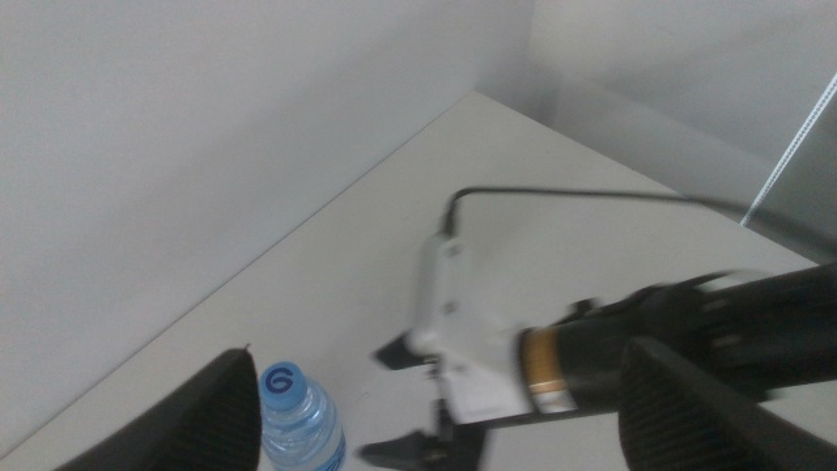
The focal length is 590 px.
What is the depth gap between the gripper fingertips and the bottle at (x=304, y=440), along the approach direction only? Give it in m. Close to 0.259 metres.
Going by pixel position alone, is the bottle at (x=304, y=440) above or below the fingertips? The bottle at (x=304, y=440) appears below the fingertips in the image.
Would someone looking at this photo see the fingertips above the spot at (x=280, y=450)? Yes.
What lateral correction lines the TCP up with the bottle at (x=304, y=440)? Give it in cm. Probably 9.0 centimetres to the left.
